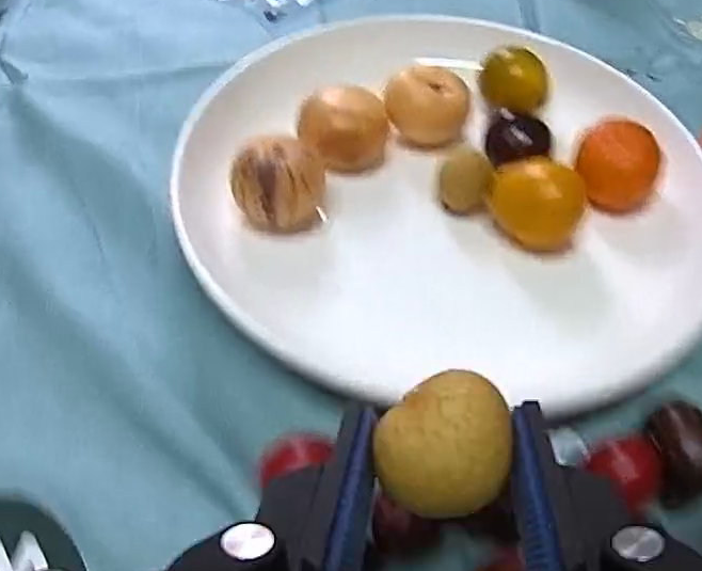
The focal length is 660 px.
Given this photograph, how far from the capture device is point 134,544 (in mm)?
206

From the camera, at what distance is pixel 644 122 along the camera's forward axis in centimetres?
32.0

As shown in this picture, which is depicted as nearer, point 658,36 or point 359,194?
point 359,194

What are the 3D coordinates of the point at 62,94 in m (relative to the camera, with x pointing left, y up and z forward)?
(0.181, 0.113, 0.364)

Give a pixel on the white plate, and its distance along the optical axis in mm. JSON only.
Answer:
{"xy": [441, 312], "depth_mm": 266}

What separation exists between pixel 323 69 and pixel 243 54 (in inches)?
3.14

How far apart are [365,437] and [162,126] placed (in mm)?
279

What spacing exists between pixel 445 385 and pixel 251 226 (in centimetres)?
18.4

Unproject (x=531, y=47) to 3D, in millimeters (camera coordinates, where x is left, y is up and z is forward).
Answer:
(-104, 140, 356)

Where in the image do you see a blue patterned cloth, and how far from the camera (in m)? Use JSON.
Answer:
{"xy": [14, 269], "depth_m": 0.281}

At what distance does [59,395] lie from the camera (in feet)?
0.795

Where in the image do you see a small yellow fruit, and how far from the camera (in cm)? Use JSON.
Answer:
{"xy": [443, 445], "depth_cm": 11.2}

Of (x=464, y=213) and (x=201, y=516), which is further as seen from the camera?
(x=464, y=213)

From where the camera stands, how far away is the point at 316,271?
0.278 m

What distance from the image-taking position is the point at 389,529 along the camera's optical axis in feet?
0.637

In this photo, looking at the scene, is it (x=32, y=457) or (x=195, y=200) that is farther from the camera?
(x=195, y=200)

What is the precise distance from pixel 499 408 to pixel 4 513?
0.632ft

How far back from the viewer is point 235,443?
0.232 metres

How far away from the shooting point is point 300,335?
24.8cm

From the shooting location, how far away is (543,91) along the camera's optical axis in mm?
324
